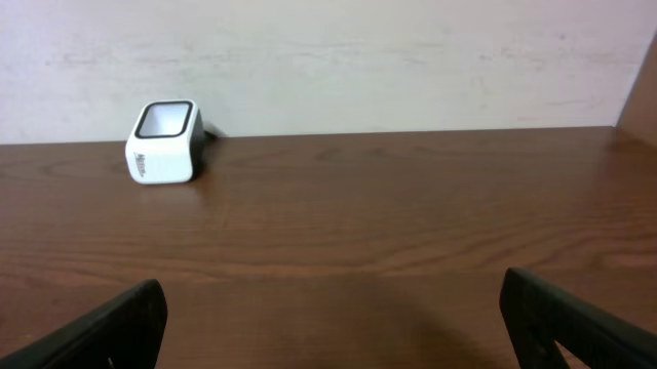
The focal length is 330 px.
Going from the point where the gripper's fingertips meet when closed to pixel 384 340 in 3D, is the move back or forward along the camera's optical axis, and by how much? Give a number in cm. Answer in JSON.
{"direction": "forward", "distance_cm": 16.4}

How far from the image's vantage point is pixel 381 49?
53.8 centimetres

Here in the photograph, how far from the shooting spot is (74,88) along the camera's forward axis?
0.562 metres

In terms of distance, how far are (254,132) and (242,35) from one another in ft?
0.541

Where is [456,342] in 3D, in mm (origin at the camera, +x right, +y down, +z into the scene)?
(101, 123, 255)

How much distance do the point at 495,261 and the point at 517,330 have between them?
10.68 inches

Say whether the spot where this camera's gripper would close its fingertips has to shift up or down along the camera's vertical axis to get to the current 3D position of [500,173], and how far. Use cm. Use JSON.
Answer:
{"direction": "up", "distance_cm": 4.9}

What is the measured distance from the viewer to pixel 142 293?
3.34 inches

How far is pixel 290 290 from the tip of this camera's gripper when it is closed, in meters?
0.220

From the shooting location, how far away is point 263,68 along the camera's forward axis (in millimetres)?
550

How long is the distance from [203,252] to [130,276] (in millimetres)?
70

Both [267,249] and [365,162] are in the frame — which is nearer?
[267,249]

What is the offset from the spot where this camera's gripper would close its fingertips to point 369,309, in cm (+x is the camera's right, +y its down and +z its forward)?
(3.8, 7.3, 19.0)

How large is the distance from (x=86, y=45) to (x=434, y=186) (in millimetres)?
581

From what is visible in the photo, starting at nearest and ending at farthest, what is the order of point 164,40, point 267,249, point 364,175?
1. point 267,249
2. point 364,175
3. point 164,40

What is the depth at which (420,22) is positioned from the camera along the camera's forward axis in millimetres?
518

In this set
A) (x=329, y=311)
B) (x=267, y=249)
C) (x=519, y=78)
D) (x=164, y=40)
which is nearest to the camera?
(x=329, y=311)

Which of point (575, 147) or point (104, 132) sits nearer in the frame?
point (575, 147)

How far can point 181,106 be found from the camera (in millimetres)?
501

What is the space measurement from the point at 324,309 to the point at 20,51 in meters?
0.634

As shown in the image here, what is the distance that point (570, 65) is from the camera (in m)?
0.555

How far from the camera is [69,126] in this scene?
0.596 m

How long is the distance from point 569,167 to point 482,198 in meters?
0.180

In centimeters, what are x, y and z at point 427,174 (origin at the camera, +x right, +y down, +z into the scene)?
(14.8, -1.2, 48.2)

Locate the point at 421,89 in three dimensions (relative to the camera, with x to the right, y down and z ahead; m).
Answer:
(0.165, -0.162, 0.573)

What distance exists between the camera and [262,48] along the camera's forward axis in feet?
1.753

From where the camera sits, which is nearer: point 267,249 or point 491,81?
point 267,249
